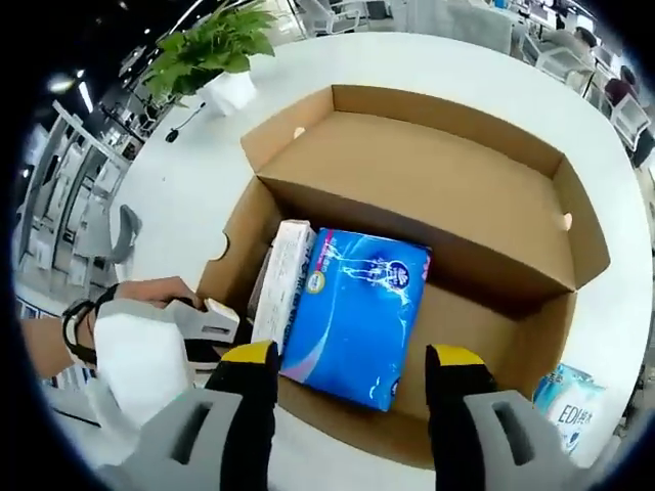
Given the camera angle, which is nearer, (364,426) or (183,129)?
(364,426)

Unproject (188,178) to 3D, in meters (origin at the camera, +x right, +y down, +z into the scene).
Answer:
(-0.359, -0.168, 0.391)

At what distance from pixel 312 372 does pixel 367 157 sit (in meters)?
0.18

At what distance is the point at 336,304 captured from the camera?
0.16m

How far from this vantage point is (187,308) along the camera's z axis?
12.3 centimetres

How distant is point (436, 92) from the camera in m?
0.29

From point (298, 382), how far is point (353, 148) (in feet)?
0.69

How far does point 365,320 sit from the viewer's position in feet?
0.49

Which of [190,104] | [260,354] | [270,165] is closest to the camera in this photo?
[260,354]

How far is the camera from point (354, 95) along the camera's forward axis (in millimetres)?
212

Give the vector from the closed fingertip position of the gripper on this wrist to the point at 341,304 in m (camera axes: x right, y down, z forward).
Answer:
(-0.012, -0.015, 0.029)

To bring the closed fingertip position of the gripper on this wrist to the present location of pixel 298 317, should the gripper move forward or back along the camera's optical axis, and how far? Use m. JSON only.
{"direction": "forward", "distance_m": 0.038}

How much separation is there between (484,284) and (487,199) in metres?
0.08

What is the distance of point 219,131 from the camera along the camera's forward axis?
42.2 centimetres

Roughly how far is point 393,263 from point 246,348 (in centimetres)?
11.4

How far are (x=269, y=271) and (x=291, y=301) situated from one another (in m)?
0.03

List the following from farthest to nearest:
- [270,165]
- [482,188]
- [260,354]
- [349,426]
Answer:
1. [270,165]
2. [482,188]
3. [349,426]
4. [260,354]

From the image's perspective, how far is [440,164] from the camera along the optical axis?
0.16 m

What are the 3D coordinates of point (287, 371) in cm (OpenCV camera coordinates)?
(-4.6, 10.2, 15.5)

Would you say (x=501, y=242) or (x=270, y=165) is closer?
(x=501, y=242)

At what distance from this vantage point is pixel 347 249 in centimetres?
16.9

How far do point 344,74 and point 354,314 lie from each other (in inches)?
19.68

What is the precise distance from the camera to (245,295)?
0.699 feet

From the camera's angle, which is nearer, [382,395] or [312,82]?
[382,395]

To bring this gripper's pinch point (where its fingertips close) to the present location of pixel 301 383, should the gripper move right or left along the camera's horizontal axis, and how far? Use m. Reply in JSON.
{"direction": "left", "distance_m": 0.045}

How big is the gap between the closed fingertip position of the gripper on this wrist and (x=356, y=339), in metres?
0.02

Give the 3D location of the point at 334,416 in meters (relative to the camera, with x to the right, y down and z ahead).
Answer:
(-0.006, 0.122, 0.123)
